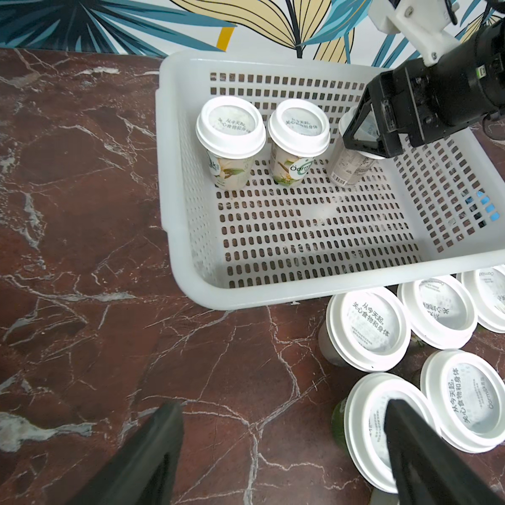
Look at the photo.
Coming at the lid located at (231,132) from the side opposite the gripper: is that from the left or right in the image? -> left
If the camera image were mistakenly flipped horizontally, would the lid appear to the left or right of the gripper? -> right
